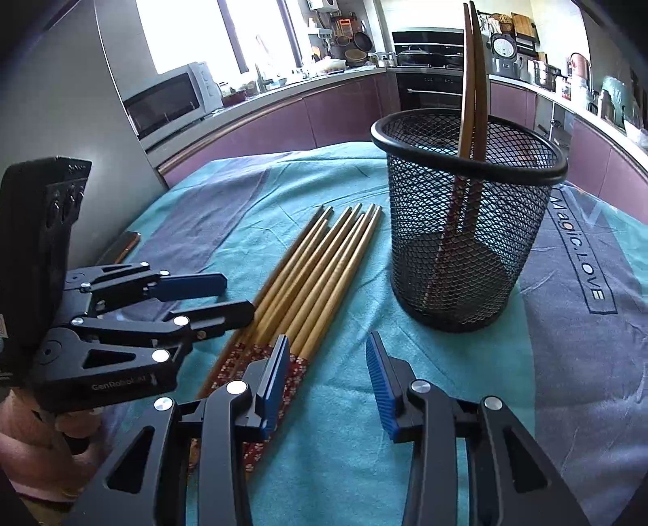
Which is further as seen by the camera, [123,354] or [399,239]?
[399,239]

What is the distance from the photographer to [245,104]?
25.29 inches

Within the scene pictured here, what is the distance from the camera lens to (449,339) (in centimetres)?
12.0

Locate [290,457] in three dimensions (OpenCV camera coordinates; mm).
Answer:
(-17, 85, 97)

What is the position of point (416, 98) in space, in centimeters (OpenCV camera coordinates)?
(78.6, -157.7, 162.0)

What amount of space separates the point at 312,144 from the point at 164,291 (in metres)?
1.084

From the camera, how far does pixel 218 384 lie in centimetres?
12.4

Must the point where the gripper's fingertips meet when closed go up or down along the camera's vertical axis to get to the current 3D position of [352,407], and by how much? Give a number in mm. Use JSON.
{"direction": "down", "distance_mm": 26}

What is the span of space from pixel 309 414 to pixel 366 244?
11.9 centimetres

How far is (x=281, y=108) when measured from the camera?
785mm

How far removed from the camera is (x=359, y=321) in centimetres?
14.1

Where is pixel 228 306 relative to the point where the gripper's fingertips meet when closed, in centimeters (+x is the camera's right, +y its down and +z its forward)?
(-5.7, -2.1, 0.6)

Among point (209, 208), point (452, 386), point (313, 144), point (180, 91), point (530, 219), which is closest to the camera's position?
point (530, 219)

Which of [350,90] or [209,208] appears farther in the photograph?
[350,90]

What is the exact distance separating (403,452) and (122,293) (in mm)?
190

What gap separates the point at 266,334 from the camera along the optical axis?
5.58 inches

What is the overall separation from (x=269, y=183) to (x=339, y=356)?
8.84 inches

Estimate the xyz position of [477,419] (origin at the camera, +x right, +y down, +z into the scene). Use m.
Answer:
(0.051, 0.047, 0.062)

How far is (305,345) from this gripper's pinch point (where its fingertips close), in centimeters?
1.3

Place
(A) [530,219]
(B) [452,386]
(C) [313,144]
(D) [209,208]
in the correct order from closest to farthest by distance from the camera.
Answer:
(A) [530,219] → (B) [452,386] → (D) [209,208] → (C) [313,144]

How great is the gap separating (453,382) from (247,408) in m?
0.096

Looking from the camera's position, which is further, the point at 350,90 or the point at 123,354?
the point at 350,90

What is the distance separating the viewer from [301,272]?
0.169 m

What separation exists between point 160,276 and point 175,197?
276 millimetres

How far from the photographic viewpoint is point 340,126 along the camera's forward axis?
3.945 feet

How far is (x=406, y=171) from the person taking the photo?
81mm

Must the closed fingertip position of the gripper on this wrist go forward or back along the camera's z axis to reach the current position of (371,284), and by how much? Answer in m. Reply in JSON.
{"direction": "forward", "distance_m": 0.027}
